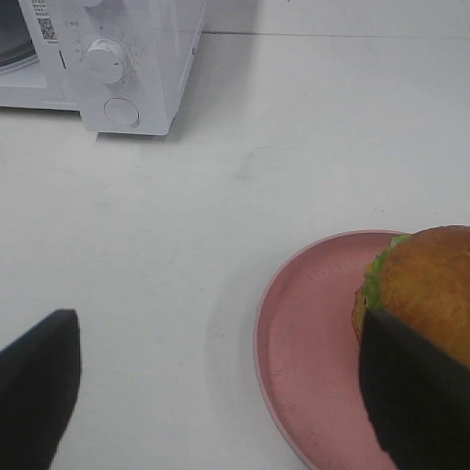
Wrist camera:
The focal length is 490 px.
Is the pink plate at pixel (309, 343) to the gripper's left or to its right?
right

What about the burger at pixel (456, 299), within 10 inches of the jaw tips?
yes

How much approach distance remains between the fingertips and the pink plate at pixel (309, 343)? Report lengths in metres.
0.22 metres

